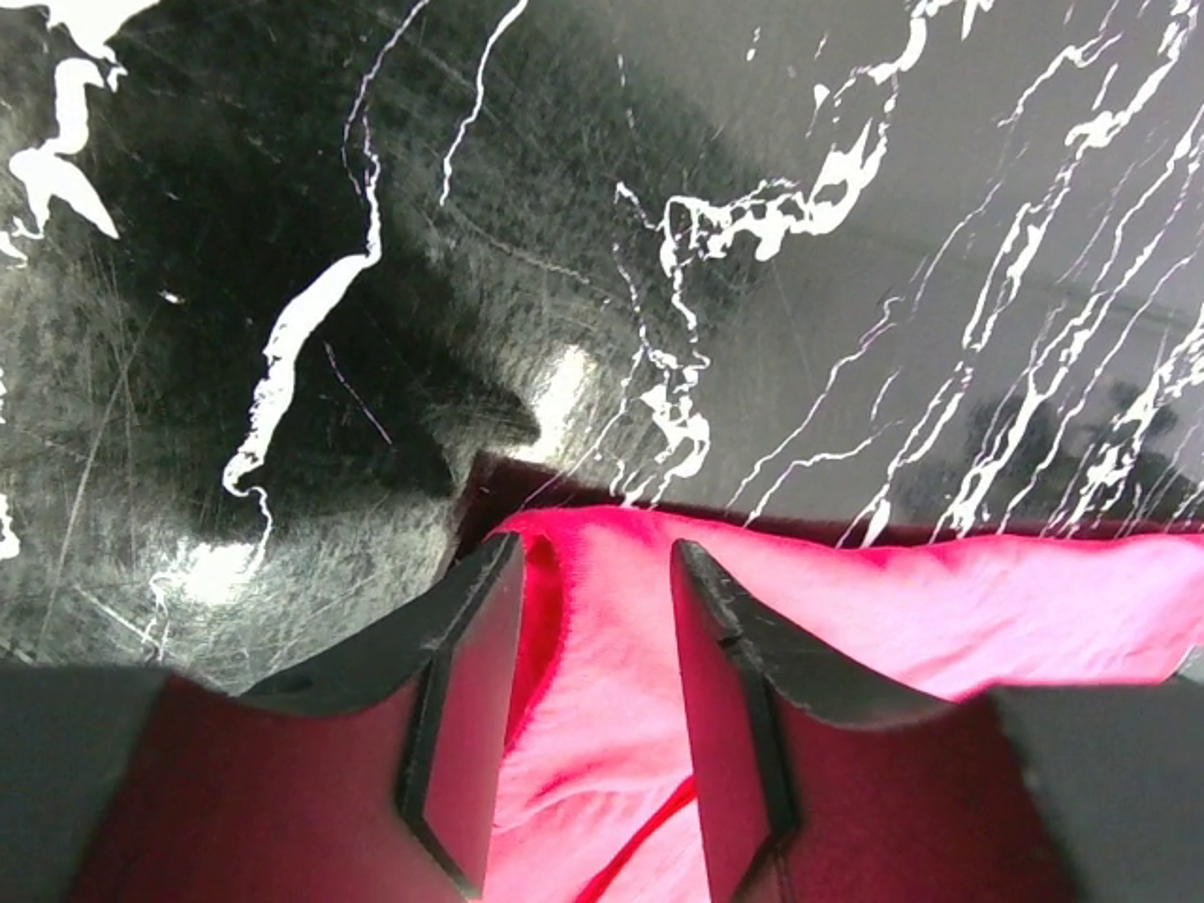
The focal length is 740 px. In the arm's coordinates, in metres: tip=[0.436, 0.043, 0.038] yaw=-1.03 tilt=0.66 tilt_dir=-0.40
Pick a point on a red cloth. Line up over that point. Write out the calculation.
Red cloth: pixel (595, 823)
Where the gripper would land: (537, 496)
Gap right in the picture ≈ 0.012 m
Gap up in the picture ≈ -0.116 m
Picture right, in the arm's axes = (cos(yaw), sin(yaw)) = (cos(-1.03), sin(-1.03)) = (0.515, -0.857)
Picture up, in the arm's axes = (-sin(yaw), cos(yaw)) = (0.857, 0.515)
Move = gap right × picture right + gap up × picture up = 0.012 × (0.515, -0.857) + (-0.116) × (0.857, 0.515) = (-0.093, -0.070) m
New position = tip + move = (0.436, 0.043) + (-0.093, -0.070) = (0.343, -0.027) m
Distance to move = √((-0.093)² + (-0.070)²) = 0.116 m
Lined up before moving (within 0.02 m)? 0.116 ≥ 0.02, so no
